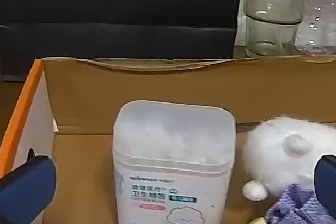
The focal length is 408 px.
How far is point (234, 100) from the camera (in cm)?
34.8
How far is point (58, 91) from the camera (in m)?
0.319
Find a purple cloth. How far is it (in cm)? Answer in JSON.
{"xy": [300, 220], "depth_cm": 21.2}
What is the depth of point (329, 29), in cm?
53.4
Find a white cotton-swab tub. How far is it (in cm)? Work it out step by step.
Pixel: (175, 174)
Endpoints: (113, 169), (230, 180)
Span in the image = √((230 − 113)² + (180 − 169)²) = 118 px
True span ≈ 6.3 cm
Depth = focal length × true span / span in the image = 408 × 6.3 / 118 = 21.8 cm
